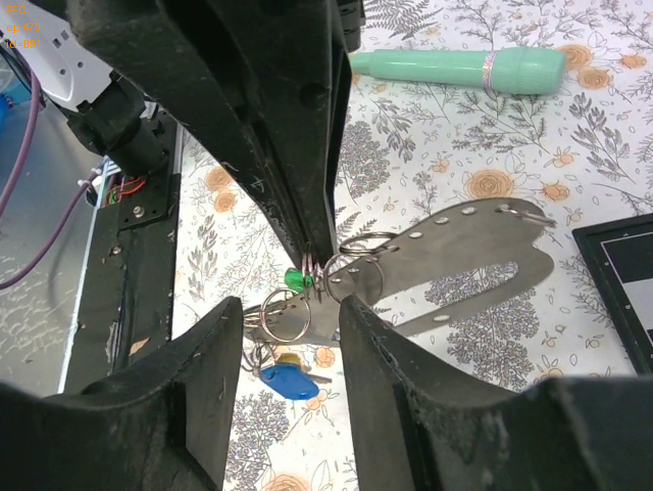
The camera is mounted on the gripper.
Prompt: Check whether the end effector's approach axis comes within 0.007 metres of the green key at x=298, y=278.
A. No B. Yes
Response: A

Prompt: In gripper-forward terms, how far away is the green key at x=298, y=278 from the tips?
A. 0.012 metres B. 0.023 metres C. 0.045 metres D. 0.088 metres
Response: B

